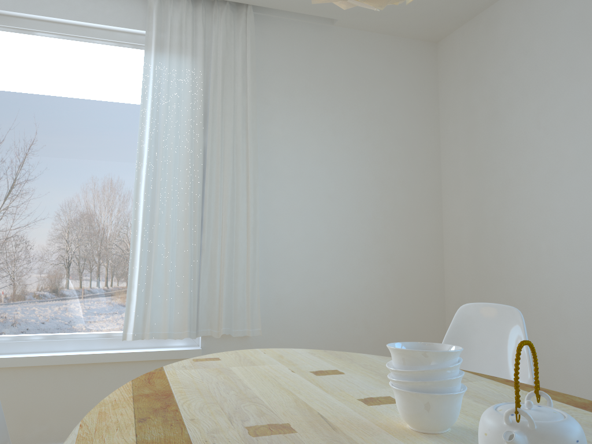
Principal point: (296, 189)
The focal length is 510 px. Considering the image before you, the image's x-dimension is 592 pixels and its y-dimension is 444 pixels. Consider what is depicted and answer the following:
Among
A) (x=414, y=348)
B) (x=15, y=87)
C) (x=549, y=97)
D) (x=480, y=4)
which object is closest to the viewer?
(x=414, y=348)

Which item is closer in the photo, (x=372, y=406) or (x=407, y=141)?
(x=372, y=406)

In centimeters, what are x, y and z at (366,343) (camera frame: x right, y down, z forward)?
(47, 101, 337)

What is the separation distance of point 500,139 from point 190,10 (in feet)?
6.87

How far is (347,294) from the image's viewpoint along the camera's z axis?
11.1ft

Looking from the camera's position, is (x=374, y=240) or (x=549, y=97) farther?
(x=374, y=240)

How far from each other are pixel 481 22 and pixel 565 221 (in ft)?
4.84

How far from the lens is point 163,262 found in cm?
293

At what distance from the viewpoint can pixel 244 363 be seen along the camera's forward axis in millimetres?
1650

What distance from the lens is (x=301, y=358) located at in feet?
5.74

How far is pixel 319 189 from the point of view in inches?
134

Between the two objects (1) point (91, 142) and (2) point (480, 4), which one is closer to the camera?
(1) point (91, 142)

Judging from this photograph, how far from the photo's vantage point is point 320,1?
3.88 ft

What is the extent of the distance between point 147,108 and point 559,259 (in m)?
2.46

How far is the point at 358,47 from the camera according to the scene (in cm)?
365

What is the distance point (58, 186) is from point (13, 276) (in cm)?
55

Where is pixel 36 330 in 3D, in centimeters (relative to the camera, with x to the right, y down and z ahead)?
(-145, 79, 285)

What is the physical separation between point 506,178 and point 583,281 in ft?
2.56

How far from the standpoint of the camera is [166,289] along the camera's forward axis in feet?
9.51

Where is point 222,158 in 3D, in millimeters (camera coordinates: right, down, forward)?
(-452, -192, 3163)

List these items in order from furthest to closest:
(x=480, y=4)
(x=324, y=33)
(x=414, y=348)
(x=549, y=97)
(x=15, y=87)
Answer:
1. (x=324, y=33)
2. (x=480, y=4)
3. (x=15, y=87)
4. (x=549, y=97)
5. (x=414, y=348)

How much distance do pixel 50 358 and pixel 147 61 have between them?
1776mm

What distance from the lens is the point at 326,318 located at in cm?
331
